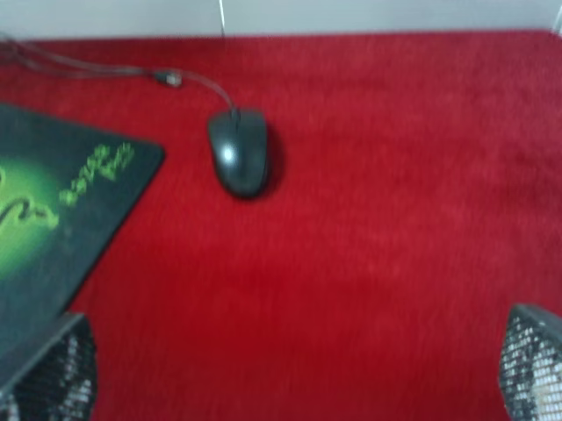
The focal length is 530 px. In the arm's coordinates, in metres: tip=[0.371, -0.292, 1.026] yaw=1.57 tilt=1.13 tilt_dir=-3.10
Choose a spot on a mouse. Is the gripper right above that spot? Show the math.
Mouse: at (237, 131)
Where the gripper would land: below the picture
Gap right in the picture ≈ -0.051 m
Gap up in the picture ≈ 0.332 m
Picture right, in the arm's axes = (cos(yaw), sin(yaw)) = (cos(1.57), sin(1.57)) = (0.001, 1.000)
Picture up, in the arm's axes = (-sin(yaw), cos(yaw)) = (-1.000, 0.001)
Move = gap right * picture right + gap up * picture up = -0.051 * (0.001, 1.000) + 0.332 * (-1.000, 0.001) = (-0.332, -0.051) m
Target = tip + move = (0.371, -0.292) + (-0.332, -0.051) = (0.039, -0.343) m
Distance to move = sqrt((-0.332)^2 + (-0.051)^2) = 0.336 m
Lined up (within 0.02 m)? 0.336 >= 0.02, so no
